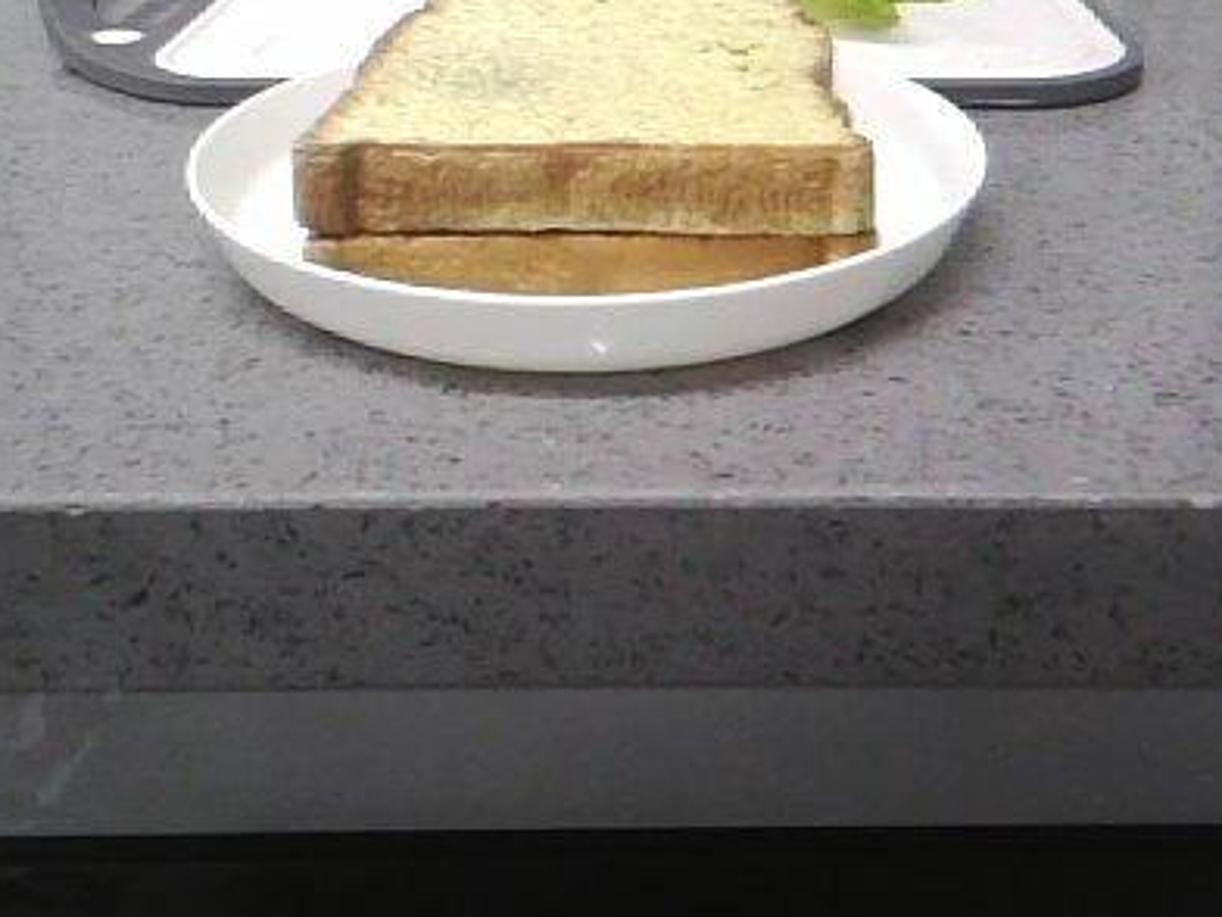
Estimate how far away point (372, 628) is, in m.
0.27
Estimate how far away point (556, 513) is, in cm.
26.1
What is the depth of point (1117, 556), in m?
0.26
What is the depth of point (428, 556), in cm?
26.2
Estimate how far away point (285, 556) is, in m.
0.26
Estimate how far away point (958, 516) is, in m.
0.26
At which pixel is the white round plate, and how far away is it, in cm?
(241, 148), 37.7 cm
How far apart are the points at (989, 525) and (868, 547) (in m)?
0.02
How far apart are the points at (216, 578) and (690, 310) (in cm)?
9.5
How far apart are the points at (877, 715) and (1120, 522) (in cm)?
7.0
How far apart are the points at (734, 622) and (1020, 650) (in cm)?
5.1
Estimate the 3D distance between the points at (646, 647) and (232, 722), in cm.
8.9
